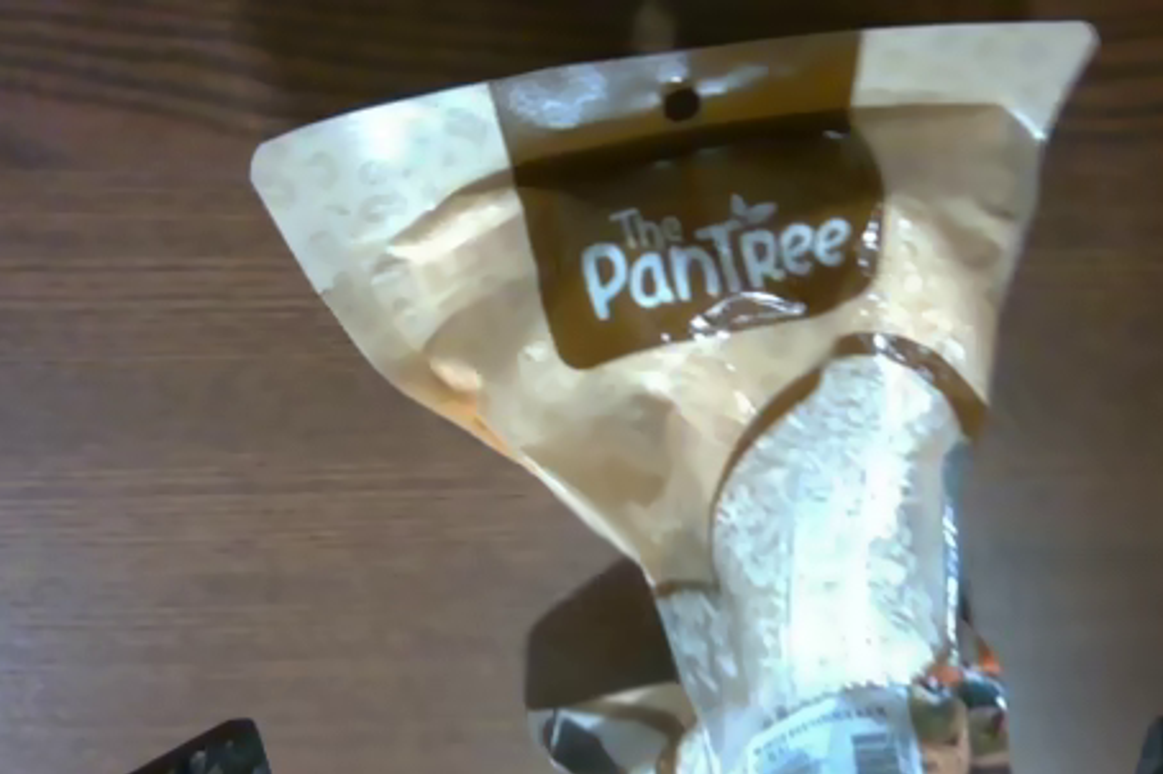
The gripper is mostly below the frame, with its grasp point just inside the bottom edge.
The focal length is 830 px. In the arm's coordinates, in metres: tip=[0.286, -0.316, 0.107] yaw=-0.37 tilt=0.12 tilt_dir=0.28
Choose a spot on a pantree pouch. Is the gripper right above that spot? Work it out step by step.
Pantree pouch: pixel (744, 488)
Spot straight below the gripper: (675, 501)
Gap right in the image ≈ 0.015 m
Gap up in the image ≈ -0.001 m
Image right, in the arm's axes = (cos(yaw), sin(yaw)) = (cos(-0.37), sin(-0.37)) = (0.932, -0.362)
Image up, in the arm's axes = (-sin(yaw), cos(yaw)) = (0.362, 0.932)
Move = gap right * image right + gap up * image up = 0.015 * (0.932, -0.362) + (-0.001) * (0.362, 0.932) = (0.014, -0.006) m
Target = tip + move = (0.286, -0.316) + (0.014, -0.006) = (0.300, -0.322) m
Distance to move = sqrt(0.014^2 + (-0.006)^2) = 0.015 m
Lined up (within 0.02 m)? 0.015 < 0.02, so yes
